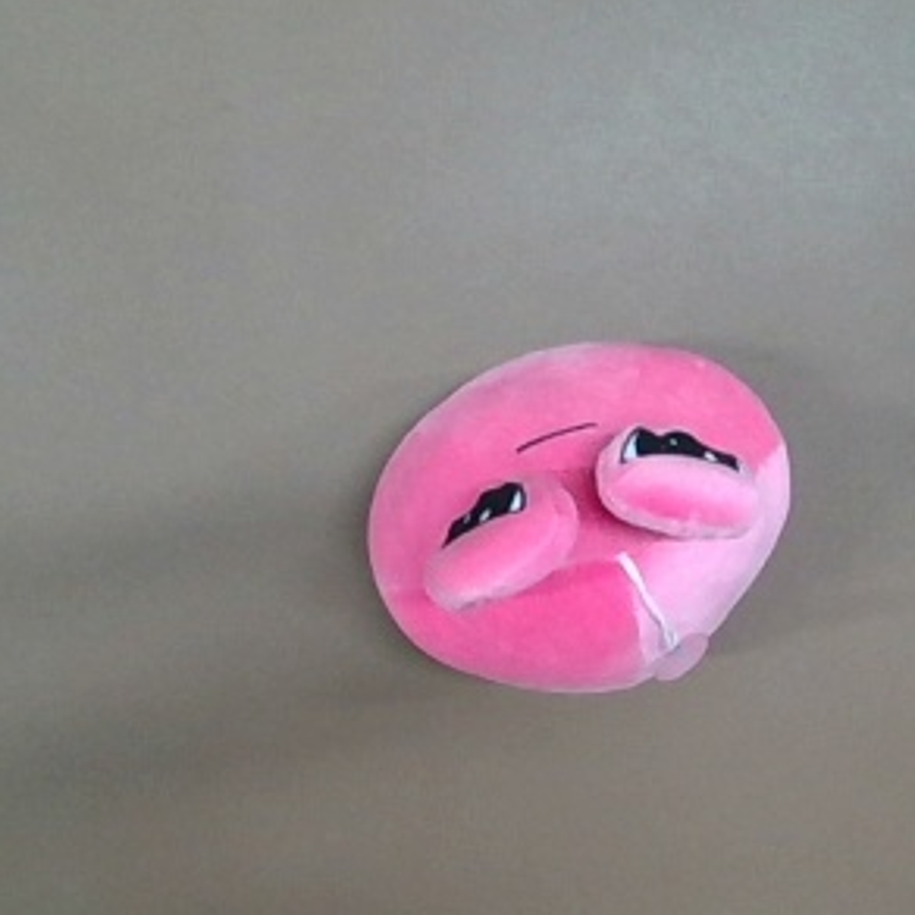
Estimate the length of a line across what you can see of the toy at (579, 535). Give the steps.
Physical span ≈ 14.8 cm
Endpoints: (579, 346), (579, 690)
Span in pixels = 690 - 346 = 344 px
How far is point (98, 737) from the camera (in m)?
0.638
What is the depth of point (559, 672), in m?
0.510
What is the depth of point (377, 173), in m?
0.586
